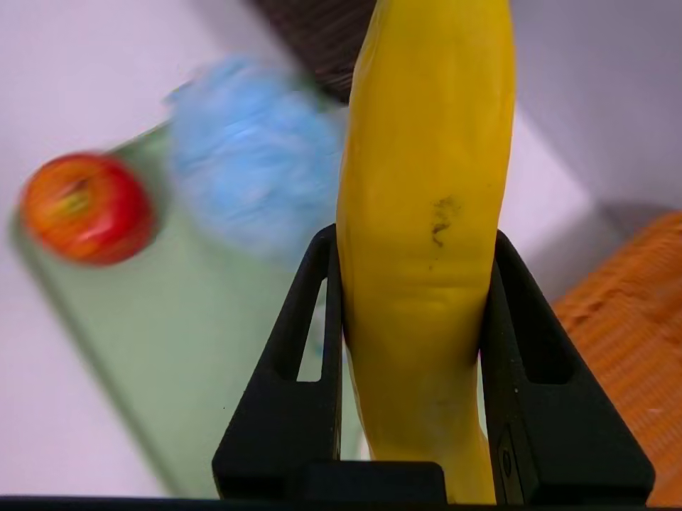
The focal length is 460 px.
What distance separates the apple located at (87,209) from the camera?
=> approximately 12.1 in
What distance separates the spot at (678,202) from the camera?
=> approximately 13.4 in
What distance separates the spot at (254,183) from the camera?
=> approximately 11.3 in
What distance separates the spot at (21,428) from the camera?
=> approximately 13.0 in
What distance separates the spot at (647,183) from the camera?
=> approximately 13.9 in
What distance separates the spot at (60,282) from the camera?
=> approximately 14.0 in
